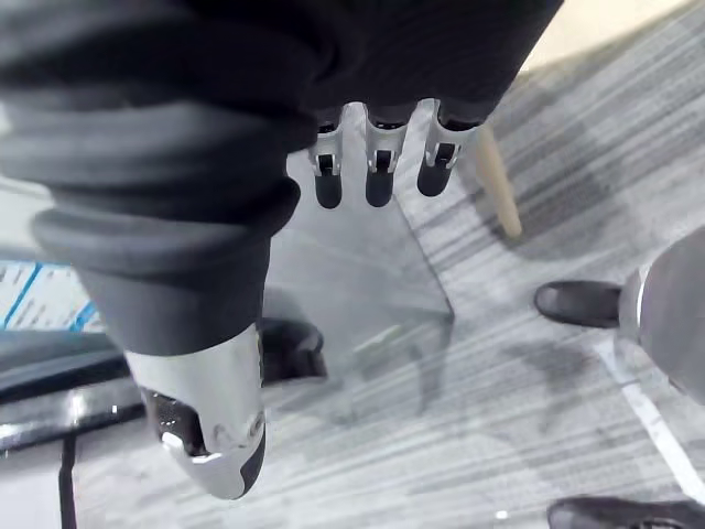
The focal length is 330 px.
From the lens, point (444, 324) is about 61.7 centimeters away.
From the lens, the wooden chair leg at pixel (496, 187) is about 39.6 centimeters away.
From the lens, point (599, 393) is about 48.4 centimeters away.
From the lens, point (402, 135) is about 14.4 centimeters away.
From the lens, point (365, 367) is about 70.0 centimeters away.
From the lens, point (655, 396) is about 44.9 centimeters away.
